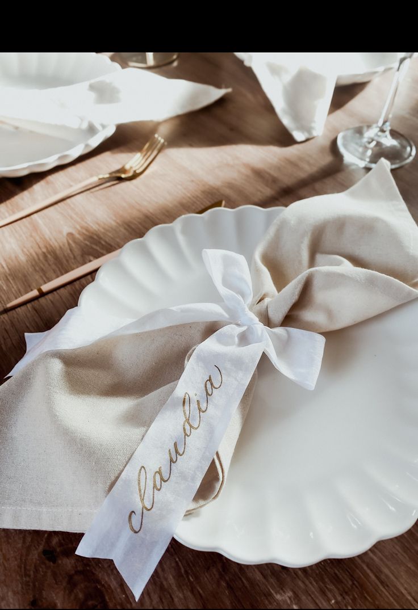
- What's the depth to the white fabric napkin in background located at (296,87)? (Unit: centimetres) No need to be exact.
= 83
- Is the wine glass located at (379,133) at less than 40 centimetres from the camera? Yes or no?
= no
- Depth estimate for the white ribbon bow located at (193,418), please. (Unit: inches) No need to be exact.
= 22
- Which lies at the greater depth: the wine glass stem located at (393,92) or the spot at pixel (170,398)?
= wine glass stem located at (393,92)
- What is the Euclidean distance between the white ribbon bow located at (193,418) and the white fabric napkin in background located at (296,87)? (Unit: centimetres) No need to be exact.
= 43
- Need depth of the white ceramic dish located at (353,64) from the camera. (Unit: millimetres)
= 875
